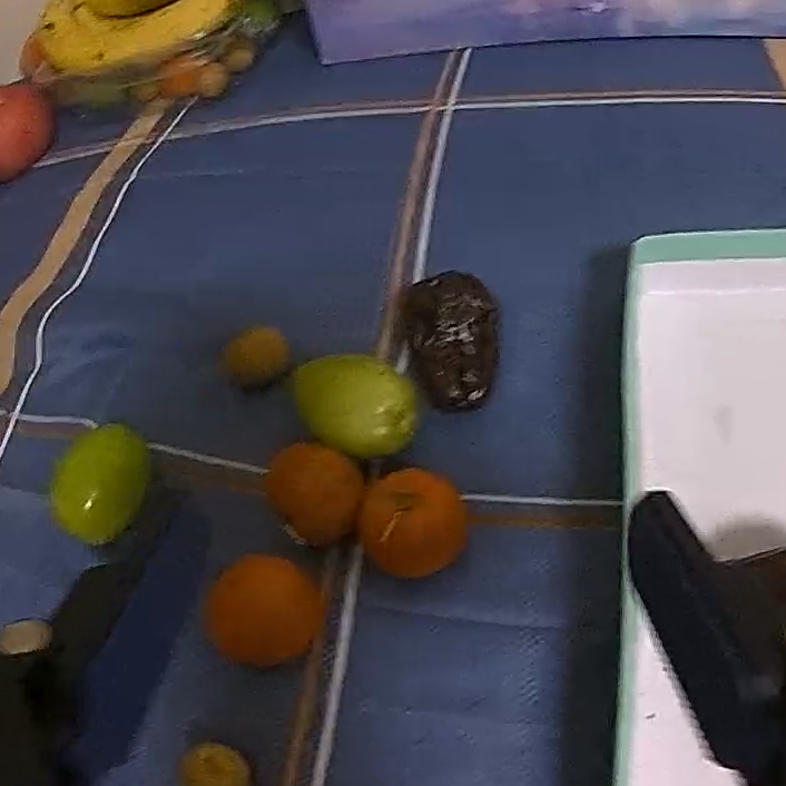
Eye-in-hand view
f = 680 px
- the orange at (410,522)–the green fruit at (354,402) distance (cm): 4.8
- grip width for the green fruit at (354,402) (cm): 4.3
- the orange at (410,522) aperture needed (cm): 3.4
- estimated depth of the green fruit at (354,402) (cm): 23.2
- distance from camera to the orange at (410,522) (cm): 20.4
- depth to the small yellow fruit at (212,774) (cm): 17.4
